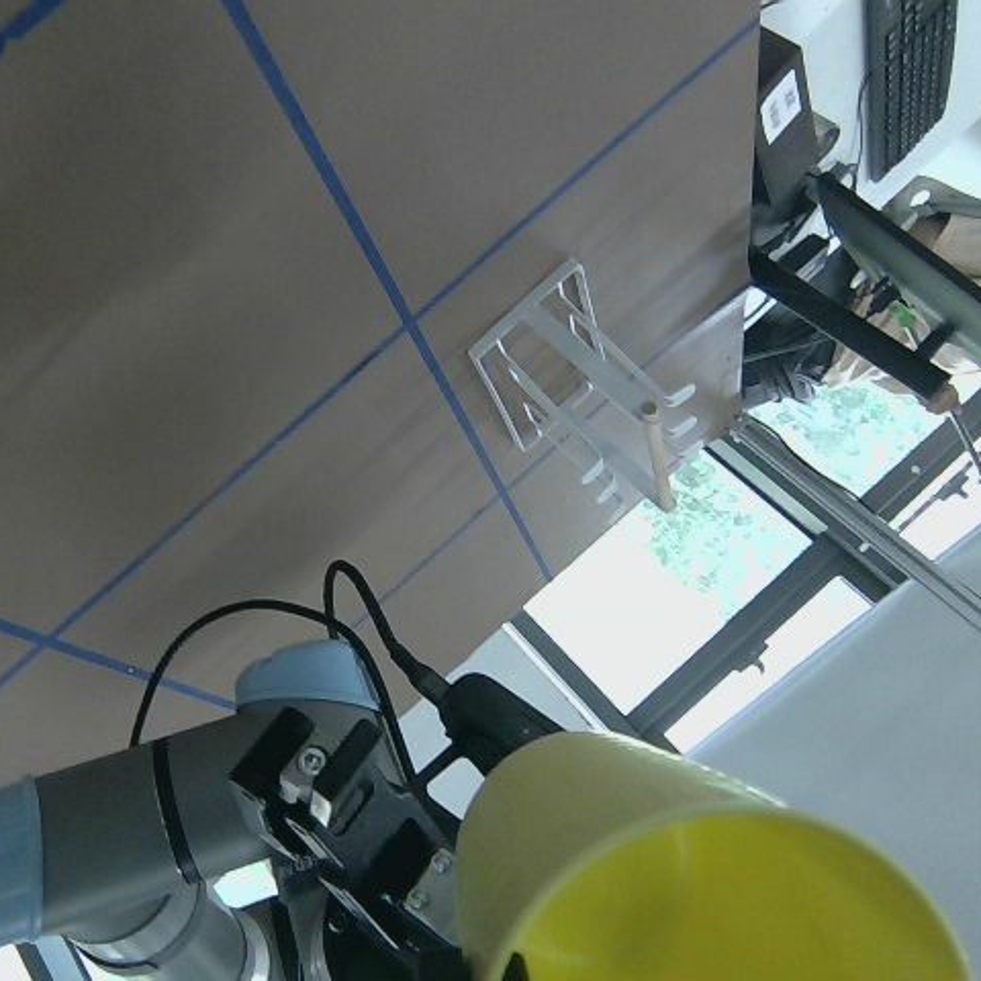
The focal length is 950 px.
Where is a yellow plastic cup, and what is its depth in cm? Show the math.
Location: (740, 888)
Edge pixels: (458, 857), (883, 857)
Size in the image = 883 - 458 = 425 px
True size ~ 8.8 cm
Distance = focal length * true size / size in the image = 950 * 8.8 / 425 = 19.7 cm
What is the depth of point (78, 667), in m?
0.828
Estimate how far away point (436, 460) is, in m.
0.981
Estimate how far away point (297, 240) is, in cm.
64.5
